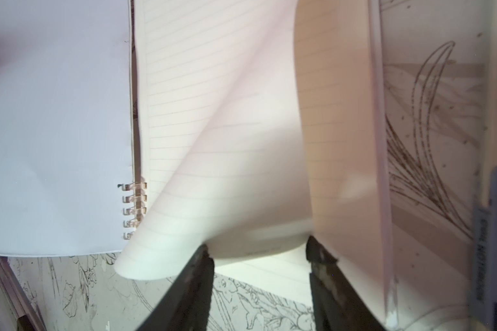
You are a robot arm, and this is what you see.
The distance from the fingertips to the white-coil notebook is 19.4 cm.
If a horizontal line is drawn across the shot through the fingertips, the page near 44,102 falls above it.
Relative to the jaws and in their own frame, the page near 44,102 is 18.0 cm to the left, 3.0 cm up and 10.8 cm forward.
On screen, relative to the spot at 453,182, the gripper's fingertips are lower.
